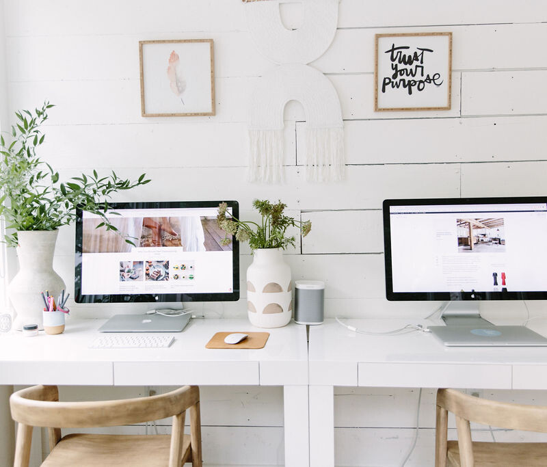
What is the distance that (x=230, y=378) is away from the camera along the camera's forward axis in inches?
52.3

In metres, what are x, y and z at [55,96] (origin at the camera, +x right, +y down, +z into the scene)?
(-0.87, -0.55, 1.82)

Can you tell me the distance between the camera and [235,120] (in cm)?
180

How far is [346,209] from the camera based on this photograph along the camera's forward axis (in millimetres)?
1803

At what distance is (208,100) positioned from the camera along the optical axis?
1.79 metres

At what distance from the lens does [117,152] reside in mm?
1830

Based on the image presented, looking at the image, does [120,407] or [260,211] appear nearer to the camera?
[120,407]

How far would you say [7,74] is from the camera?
1.82 metres

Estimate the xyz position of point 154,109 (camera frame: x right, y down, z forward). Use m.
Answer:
(-0.47, -0.49, 1.80)

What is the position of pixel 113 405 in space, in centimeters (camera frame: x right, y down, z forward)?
(-36, 39, 103)

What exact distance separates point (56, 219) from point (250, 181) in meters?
0.77

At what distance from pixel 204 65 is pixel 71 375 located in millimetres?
1200

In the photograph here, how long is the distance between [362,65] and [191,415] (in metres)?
1.38

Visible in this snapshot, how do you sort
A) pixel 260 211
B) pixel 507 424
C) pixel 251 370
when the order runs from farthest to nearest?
pixel 260 211 → pixel 251 370 → pixel 507 424

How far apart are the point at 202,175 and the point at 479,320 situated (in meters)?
1.17

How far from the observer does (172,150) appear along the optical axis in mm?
1821

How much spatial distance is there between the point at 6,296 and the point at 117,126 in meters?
0.80

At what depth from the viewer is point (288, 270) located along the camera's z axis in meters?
1.66

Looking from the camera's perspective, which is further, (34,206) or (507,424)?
(34,206)

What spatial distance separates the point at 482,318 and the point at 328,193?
73 cm

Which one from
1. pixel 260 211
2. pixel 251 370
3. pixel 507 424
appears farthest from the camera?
pixel 260 211

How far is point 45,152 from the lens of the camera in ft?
6.02

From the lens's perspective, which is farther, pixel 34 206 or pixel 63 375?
pixel 34 206
